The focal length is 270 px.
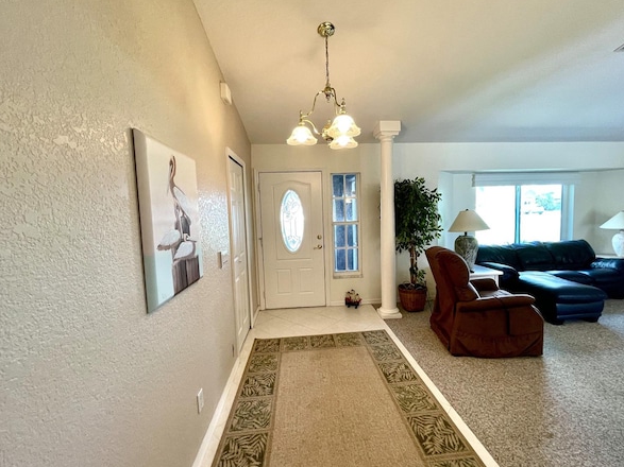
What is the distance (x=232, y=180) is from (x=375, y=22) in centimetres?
179

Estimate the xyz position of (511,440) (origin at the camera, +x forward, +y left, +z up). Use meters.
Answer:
(1.56, -1.19, -1.24)

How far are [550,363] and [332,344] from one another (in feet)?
6.41

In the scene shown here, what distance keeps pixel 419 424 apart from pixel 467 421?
0.32 m

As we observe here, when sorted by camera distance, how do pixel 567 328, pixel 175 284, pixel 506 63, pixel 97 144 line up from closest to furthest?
pixel 97 144, pixel 175 284, pixel 506 63, pixel 567 328

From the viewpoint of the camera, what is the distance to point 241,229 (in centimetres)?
308

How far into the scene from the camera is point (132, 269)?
3.38 feet

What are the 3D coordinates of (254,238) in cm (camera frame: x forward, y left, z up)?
(382, 80, -7)

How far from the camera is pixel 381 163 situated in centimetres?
352

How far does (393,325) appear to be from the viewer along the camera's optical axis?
3.23 metres

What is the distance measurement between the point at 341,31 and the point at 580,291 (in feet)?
12.2

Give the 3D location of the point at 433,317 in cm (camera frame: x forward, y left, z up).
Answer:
(301, -139, -96)

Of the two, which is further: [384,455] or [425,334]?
[425,334]

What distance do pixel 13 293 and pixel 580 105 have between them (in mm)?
4839

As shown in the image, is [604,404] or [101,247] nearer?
[101,247]

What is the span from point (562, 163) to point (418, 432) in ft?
15.4

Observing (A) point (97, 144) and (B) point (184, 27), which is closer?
(A) point (97, 144)

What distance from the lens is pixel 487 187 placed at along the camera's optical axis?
4565mm

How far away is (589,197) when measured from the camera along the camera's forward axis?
4529 millimetres

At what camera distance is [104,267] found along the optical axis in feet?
2.91

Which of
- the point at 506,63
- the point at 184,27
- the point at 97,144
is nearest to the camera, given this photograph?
the point at 97,144

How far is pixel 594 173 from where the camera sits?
4486 mm

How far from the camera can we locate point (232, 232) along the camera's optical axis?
2547 millimetres
